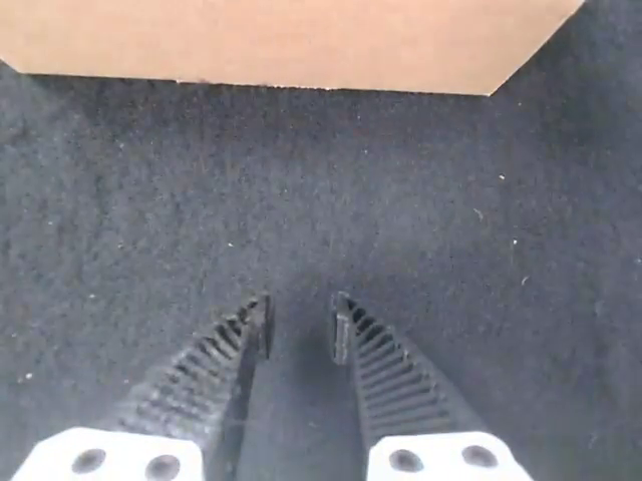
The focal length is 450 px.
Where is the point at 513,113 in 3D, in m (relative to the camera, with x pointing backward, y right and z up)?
(-0.153, 0.066, 0.041)

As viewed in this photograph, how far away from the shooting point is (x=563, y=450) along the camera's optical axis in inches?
5.41

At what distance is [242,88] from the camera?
0.151 metres

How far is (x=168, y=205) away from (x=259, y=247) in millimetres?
32

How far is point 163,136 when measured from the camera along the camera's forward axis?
0.148 m

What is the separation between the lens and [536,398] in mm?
139

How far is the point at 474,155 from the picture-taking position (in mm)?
152

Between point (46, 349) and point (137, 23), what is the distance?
3.89 inches

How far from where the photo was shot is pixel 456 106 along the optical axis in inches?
6.01

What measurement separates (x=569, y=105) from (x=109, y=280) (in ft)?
0.525

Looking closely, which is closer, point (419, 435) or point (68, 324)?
point (419, 435)

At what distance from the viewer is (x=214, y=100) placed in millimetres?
150

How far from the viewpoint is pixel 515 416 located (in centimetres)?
13.4

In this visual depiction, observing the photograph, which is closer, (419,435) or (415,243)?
(419,435)

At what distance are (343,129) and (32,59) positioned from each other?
0.098 metres

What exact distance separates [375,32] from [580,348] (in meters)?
0.114

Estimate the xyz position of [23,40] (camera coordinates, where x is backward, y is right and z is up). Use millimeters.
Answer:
(-129, -83, 55)

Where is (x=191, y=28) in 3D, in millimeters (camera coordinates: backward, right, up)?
(-121, -33, 55)

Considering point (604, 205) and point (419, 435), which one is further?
point (604, 205)

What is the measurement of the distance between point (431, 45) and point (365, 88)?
30 mm

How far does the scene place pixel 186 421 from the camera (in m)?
0.083
